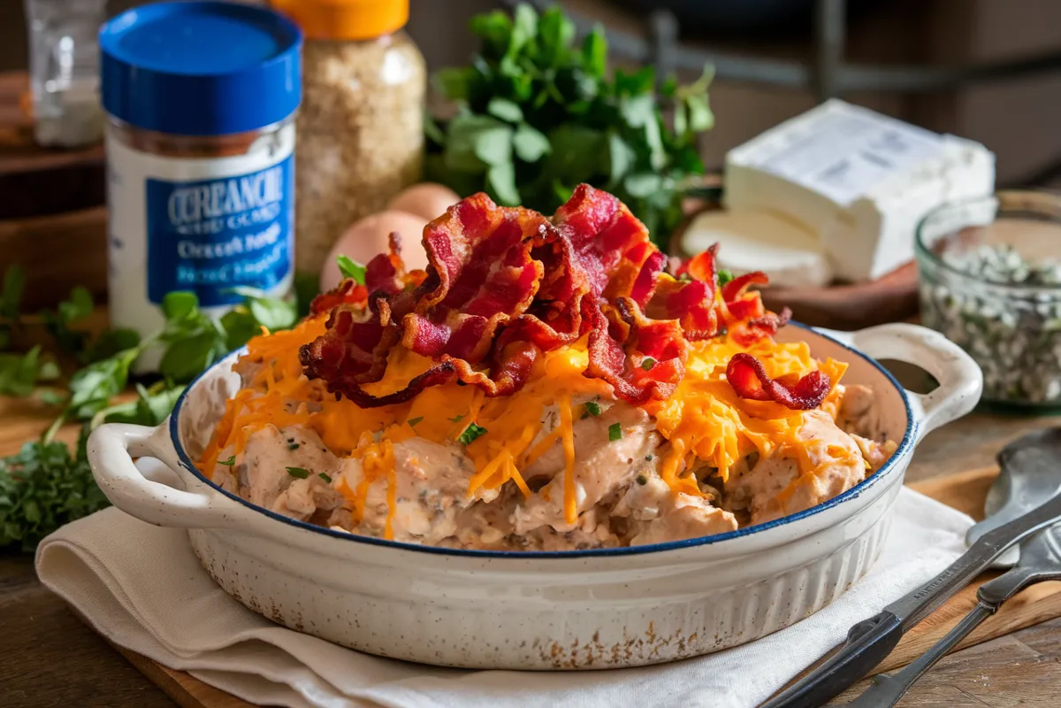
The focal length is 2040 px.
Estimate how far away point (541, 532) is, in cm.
63.0
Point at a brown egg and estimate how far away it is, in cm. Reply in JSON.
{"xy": [377, 243], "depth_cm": 88.4}
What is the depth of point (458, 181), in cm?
96.5
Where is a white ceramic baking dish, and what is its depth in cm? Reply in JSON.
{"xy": [540, 585], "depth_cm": 60.8}
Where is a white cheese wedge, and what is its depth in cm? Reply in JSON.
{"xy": [856, 181], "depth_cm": 97.9}
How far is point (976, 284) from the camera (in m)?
0.855
